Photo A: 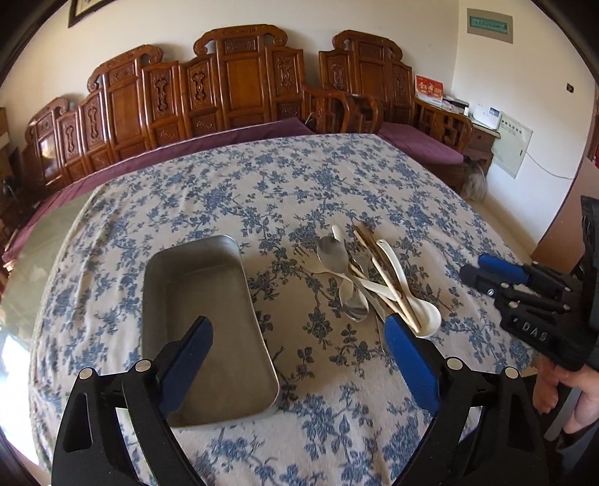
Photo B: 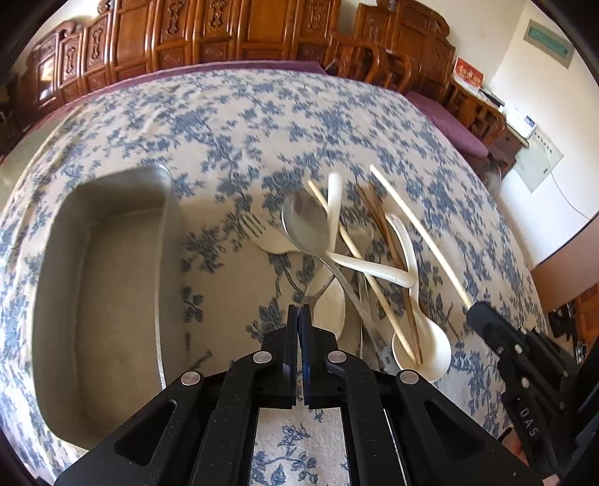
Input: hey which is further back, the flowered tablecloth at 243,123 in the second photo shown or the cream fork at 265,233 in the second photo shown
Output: the flowered tablecloth
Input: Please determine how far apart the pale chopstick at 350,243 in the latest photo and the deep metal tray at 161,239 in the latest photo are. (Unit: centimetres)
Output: 15.2 cm
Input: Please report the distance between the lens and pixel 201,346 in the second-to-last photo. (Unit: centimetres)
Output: 9.8 cm
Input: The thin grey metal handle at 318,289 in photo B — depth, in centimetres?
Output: 18.3 cm
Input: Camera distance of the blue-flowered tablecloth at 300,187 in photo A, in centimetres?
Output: 44.9 cm
